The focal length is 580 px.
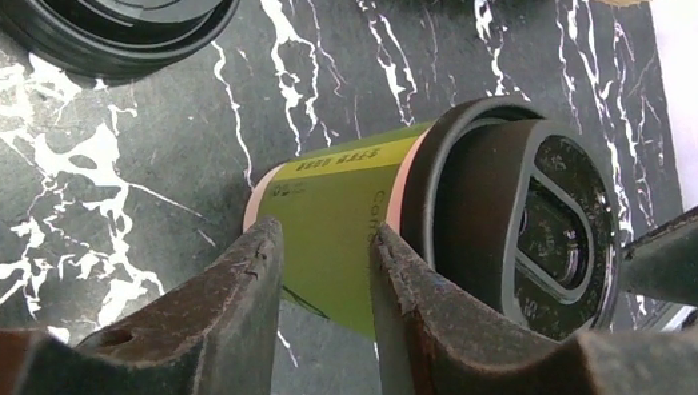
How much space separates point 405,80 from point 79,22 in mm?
173

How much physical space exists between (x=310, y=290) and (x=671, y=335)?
0.566ft

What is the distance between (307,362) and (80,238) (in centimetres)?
11.4

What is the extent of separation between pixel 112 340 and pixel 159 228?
147 millimetres

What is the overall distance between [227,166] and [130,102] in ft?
0.151

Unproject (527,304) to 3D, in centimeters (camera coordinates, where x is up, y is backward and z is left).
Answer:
(-2.8, -15.4, -4.7)

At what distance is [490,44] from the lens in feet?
1.146

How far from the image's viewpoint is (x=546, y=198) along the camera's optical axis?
6.46 inches

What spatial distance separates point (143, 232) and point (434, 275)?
13.9 cm

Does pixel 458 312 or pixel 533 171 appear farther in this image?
pixel 533 171

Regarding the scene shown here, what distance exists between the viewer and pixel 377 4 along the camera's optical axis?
0.288 m

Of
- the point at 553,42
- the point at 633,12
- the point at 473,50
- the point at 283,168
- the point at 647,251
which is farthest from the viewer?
the point at 633,12

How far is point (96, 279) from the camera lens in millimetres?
201

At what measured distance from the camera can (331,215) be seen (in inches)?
7.37

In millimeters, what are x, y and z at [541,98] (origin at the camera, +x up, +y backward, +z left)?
(67, -386, -128)

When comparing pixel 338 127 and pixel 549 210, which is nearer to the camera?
pixel 549 210

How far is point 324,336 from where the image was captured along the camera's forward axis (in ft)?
0.877

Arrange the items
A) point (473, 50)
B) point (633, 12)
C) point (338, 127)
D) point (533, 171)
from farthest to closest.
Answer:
point (633, 12)
point (473, 50)
point (338, 127)
point (533, 171)

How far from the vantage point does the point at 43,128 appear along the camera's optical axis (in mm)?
189

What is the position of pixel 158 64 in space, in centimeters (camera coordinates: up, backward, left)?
(4.6, -19.4, 6.5)

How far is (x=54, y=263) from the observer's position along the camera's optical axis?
0.192 m

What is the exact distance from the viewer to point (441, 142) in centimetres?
15.9

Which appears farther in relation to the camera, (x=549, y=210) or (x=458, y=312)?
(x=549, y=210)
